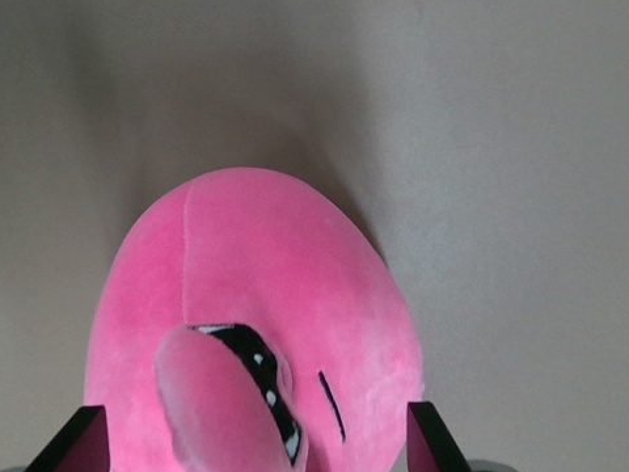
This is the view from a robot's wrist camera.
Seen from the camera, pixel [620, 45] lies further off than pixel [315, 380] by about 7 cm.
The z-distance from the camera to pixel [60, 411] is 34 cm.
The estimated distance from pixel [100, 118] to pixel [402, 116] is 18 cm.
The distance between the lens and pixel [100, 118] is 30 cm.
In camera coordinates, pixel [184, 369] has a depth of 15 cm.
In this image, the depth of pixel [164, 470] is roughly 18 cm.
